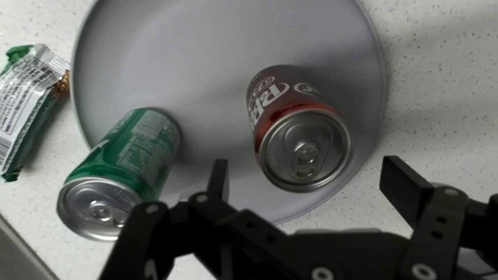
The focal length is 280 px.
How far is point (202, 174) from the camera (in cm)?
28.9
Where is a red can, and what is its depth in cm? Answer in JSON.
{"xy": [280, 101], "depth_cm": 16.6}
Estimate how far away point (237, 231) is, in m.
0.086
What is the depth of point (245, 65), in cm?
24.1
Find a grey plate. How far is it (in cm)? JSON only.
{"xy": [195, 46], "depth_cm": 23.2}
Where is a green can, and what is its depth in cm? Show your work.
Pixel: (132, 151)
Opposite edges: (71, 230), (175, 121)
Apparent size = √((175 − 71)² + (230 − 121)²) = 151 px
True size ≈ 11.2 cm
Distance = focal length × true size / apparent size = 280 × 11.2 / 151 = 20.8 cm
